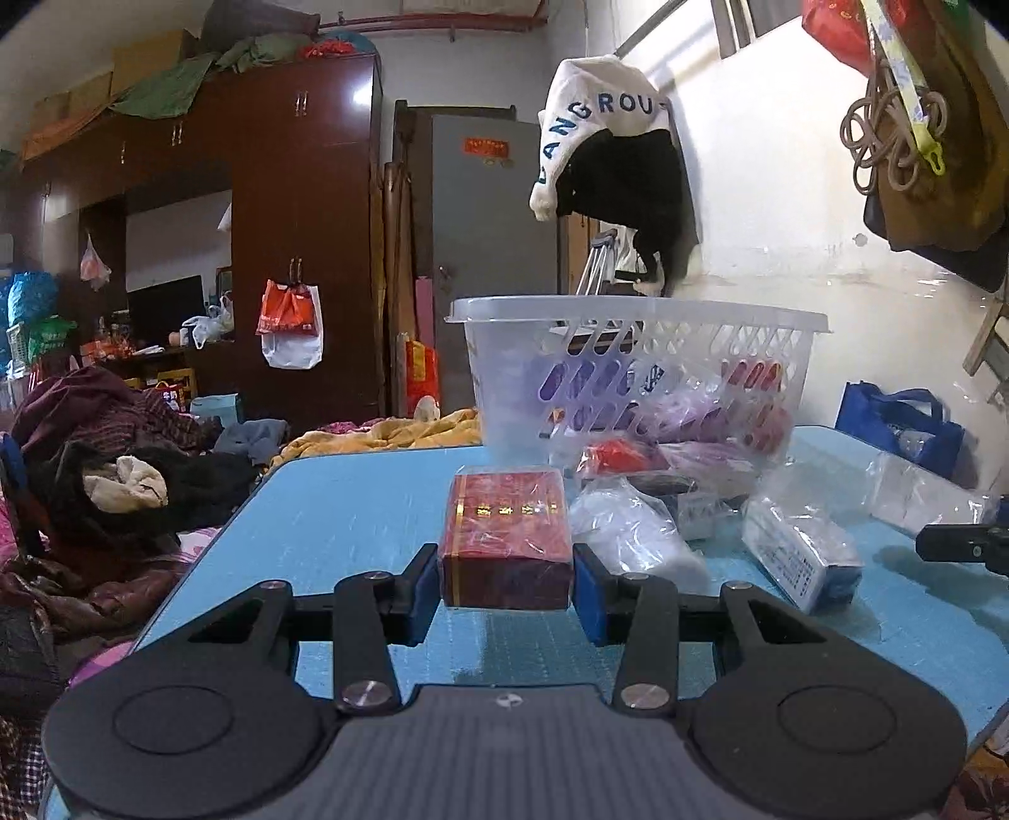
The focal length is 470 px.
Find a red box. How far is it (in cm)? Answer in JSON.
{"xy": [506, 542], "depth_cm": 15.3}
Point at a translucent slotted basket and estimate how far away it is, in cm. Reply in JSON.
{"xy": [562, 371], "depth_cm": 27.4}
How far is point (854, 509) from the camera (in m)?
0.263
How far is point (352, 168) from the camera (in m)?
2.006
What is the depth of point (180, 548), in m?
0.765
